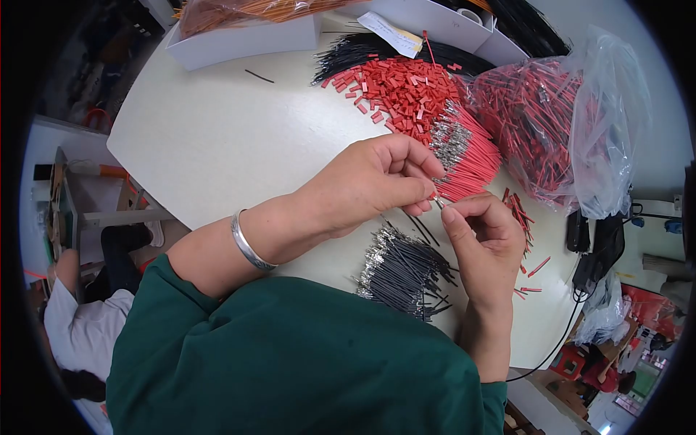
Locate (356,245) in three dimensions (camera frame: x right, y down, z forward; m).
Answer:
(-0.005, 0.035, 0.261)

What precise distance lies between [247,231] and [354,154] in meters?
0.12

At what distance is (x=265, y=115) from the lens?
0.24m

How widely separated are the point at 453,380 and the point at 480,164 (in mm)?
257

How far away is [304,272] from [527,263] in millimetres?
343

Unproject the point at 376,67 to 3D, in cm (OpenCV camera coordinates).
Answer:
(2.0, -18.9, 23.7)

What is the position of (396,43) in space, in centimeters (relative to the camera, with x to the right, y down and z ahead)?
(4.8, -23.2, 23.0)

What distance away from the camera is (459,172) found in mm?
253

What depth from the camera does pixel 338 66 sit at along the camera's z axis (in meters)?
0.24

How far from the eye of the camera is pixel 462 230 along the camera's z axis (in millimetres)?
184

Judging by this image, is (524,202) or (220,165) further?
(524,202)

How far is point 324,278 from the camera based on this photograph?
0.844 feet

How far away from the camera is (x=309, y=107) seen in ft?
0.81

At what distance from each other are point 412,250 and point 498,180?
167mm

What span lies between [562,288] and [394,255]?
1.351 feet

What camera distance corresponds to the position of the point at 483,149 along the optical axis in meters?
0.24

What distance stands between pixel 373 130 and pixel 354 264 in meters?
0.16

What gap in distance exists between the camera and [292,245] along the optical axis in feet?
0.60

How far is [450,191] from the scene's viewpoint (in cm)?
26.4
